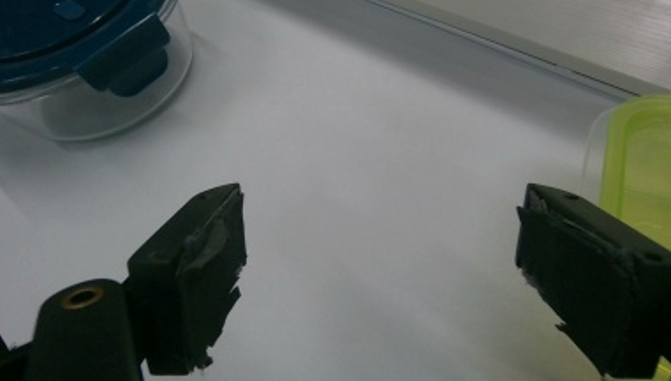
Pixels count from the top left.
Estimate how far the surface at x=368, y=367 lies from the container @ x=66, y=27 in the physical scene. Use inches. 9.2 inches
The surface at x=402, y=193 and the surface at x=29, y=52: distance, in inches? It's about 8.3 inches.
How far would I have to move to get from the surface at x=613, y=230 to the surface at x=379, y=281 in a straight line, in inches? ~4.8 inches
